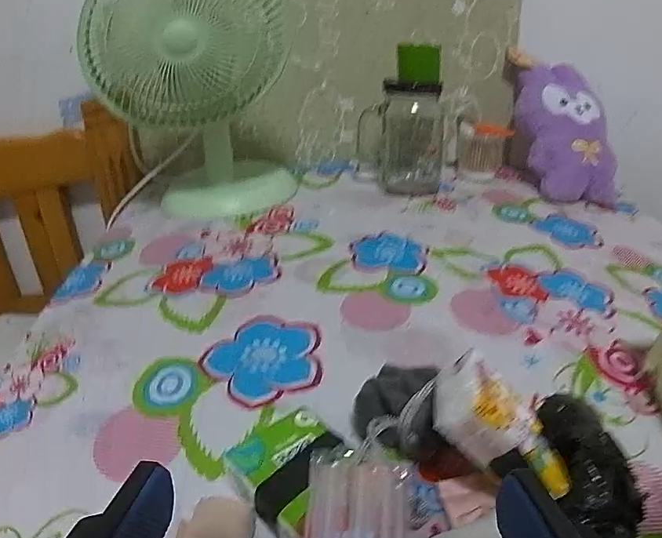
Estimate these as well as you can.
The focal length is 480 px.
Report the depth value at the surface at (x=223, y=187).
A. 0.87 m
B. 0.58 m
=> B.
Calculate the distance from the surface at (x=125, y=264) to the surface at (x=223, y=187).
A. 0.17 m
B. 0.24 m
C. 0.12 m
D. 0.35 m
=> A.
Let me know the depth of the surface at (x=547, y=29).
A. 0.37 m
B. 0.62 m
C. 0.13 m
D. 0.22 m
=> B.
I'd like the distance from the camera to the surface at (x=60, y=155).
A. 0.31 m
B. 0.64 m
=> B.
